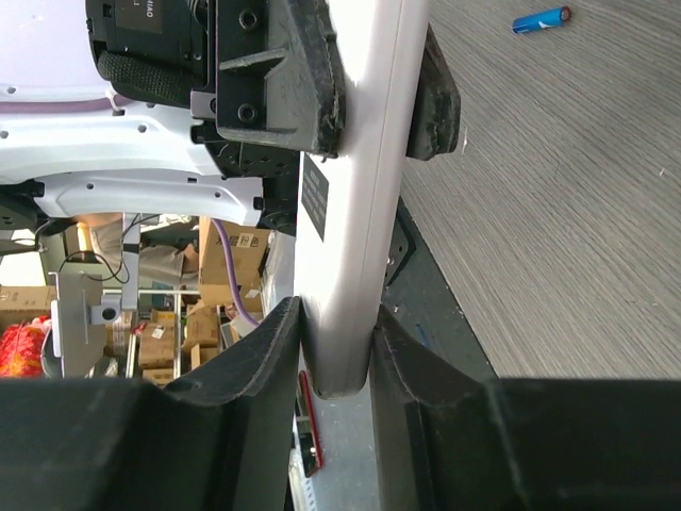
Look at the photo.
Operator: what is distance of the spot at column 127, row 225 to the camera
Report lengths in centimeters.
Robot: 72.1
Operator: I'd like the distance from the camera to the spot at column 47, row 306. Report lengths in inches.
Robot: 102.5
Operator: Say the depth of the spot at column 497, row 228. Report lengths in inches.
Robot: 12.6
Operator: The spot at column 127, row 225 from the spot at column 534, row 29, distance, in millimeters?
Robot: 676
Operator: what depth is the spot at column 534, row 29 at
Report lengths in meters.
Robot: 0.290
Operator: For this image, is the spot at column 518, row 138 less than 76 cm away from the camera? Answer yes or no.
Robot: yes
